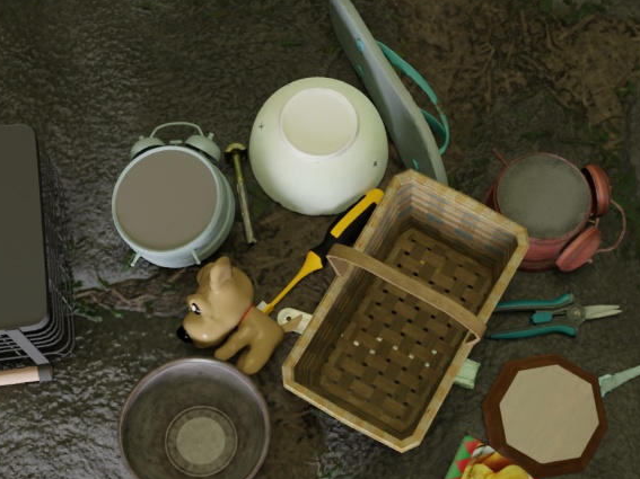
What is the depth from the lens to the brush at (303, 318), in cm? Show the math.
Opposite edges: (281, 312), (476, 376)
Physical size parallel to the image plane ≈ 21.4 cm
Apparent size = sqrt((476 - 281)^2 + (376 - 312)^2) = 205 px
Focal length ≈ 1040 px
Depth = focal length * physical size / apparent size = 1040 * 21.4 / 205 = 108.6 cm
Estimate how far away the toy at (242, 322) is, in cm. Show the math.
Opposite edges: (198, 271), (277, 346)
Physical size parallel to the image plane ≈ 10.9 cm
Apparent size = sqrt((277 - 198)^2 + (346 - 271)^2) = 109 px
Depth = focal length * physical size / apparent size = 1040 * 10.9 / 109 = 104.0 cm
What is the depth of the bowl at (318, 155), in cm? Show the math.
Opposite edges: (248, 147), (388, 147)
Physical size parallel to the image plane ≈ 15.0 cm
Apparent size = 388 - 248 = 140 px
Depth = focal length * physical size / apparent size = 1040 * 15.0 / 140 = 111.4 cm
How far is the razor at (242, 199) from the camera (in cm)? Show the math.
Opposite edges: (236, 143), (248, 243)
Physical size parallel to the image plane ≈ 10.8 cm
Apparent size = sqrt((248 - 236)^2 + (243 - 143)^2) = 101 px
Depth = focal length * physical size / apparent size = 1040 * 10.8 / 101 = 111.2 cm
